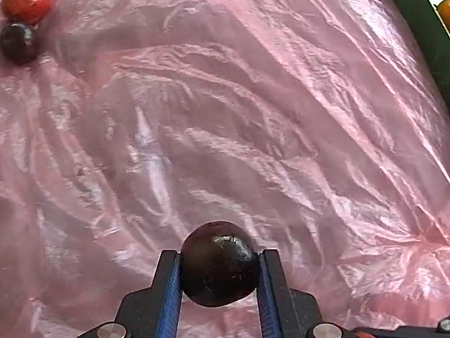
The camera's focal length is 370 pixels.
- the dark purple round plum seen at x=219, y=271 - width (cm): 2.4
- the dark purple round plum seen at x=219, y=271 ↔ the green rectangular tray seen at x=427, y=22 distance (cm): 28.4
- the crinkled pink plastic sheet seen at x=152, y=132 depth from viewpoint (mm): 198
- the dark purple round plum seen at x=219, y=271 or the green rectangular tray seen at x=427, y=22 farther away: green rectangular tray
